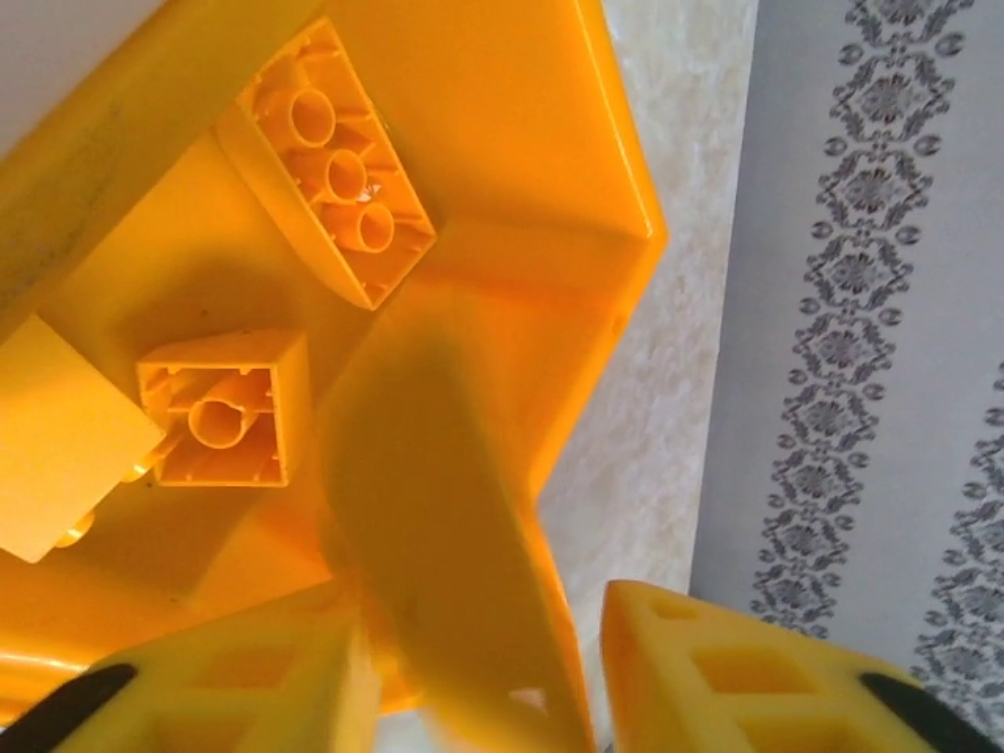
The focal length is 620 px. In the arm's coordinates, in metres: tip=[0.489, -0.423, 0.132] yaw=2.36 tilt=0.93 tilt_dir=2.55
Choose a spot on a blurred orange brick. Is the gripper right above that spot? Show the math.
Blurred orange brick: pixel (447, 534)
Going straight down, the gripper lands at: (193, 456)
Offset right in the picture ≈ -0.009 m (measured parallel to the ground, though from here the point appears right of the landing spot)
Offset up in the picture ≈ 0.016 m (measured parallel to the ground, though from here the point appears below the landing spot)
Picture right, in the arm's axes = (cos(yaw), sin(yaw)) = (cos(2.36), sin(2.36)) = (-0.710, 0.704)
Picture up, in the arm's axes = (-sin(yaw), cos(yaw)) = (-0.704, -0.710)
Move = offset right × picture right + offset up × picture up = -0.009 × (-0.710, 0.704) + 0.016 × (-0.704, -0.710) = (-0.005, -0.018) m
Goal = tip + move = (0.489, -0.423) + (-0.005, -0.018) = (0.484, -0.441) m
Length of the move = √((-0.005)² + (-0.018)²) = 0.019 m
Lined up (within 0.02 m)? 0.019 < 0.02, so yes
